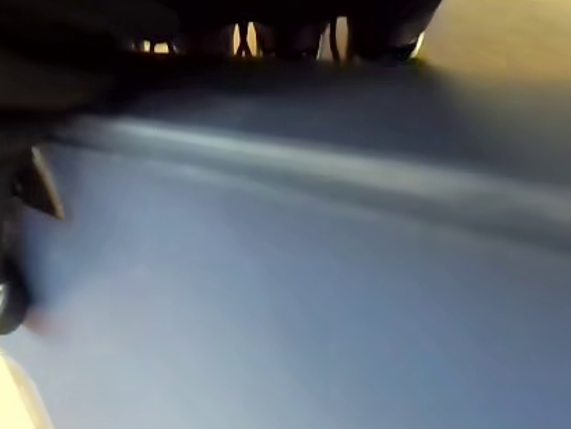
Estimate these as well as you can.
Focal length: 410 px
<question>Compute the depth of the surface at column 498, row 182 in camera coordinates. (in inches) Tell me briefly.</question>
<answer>Measured from the camera, the surface at column 498, row 182 is 1.9 in away.</answer>
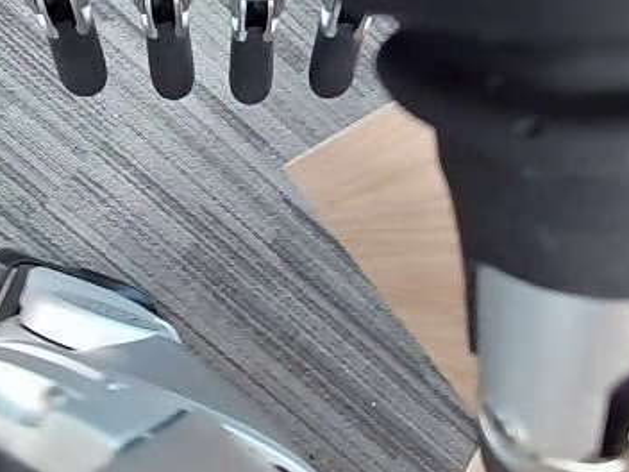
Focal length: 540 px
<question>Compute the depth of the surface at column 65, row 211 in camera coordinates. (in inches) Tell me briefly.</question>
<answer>Measured from the camera, the surface at column 65, row 211 is 21.6 in away.</answer>
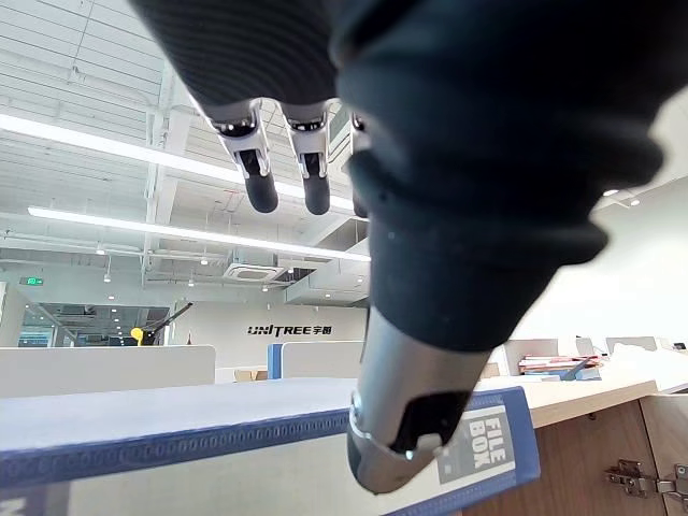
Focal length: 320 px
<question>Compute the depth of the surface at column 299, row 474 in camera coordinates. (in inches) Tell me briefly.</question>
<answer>Measured from the camera, the surface at column 299, row 474 is 3.8 in away.</answer>
